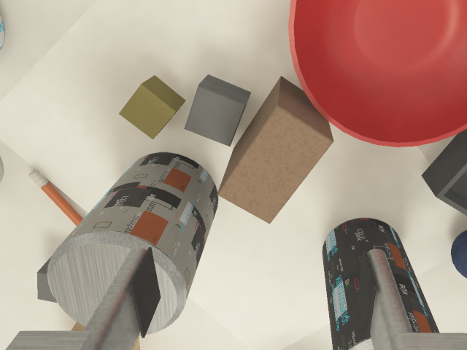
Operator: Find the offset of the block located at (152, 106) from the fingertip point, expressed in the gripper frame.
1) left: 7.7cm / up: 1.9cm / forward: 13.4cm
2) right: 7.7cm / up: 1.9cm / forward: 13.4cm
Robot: 1
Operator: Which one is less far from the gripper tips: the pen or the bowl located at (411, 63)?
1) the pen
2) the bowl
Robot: 2
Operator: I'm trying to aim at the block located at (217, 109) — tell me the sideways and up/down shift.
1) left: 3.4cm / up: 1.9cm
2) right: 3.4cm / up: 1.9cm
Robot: 1
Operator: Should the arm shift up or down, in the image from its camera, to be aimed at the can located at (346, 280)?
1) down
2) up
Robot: 1
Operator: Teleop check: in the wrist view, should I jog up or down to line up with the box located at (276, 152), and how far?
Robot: up: 0.7cm
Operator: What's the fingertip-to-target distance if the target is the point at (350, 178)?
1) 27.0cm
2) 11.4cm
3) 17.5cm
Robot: 3
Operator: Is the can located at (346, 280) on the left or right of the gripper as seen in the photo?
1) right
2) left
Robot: 1
